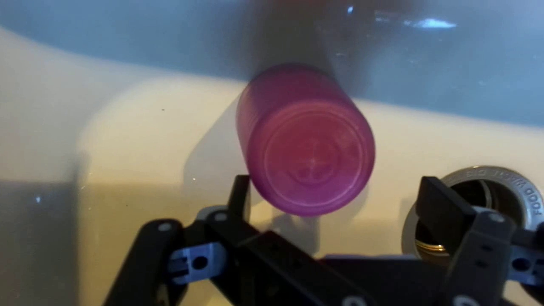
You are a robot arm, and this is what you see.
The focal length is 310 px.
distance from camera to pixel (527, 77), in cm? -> Close to 21.1 cm.
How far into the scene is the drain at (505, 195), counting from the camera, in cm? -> The depth is 24.6 cm.
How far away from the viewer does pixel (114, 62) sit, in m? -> The camera is 0.189 m from pixel (114, 62).
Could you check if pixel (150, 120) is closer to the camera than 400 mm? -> yes
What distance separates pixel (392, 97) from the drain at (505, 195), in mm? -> Around 129 mm.
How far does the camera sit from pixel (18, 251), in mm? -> It's 220 mm away.
